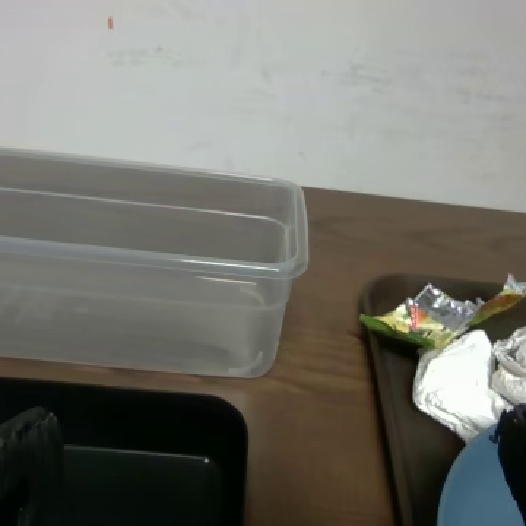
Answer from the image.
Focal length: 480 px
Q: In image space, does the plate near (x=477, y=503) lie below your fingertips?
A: yes
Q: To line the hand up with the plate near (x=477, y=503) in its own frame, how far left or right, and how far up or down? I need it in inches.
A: 4 inches right, 5 inches down
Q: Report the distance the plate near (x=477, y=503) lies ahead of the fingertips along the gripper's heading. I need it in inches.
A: 4 inches
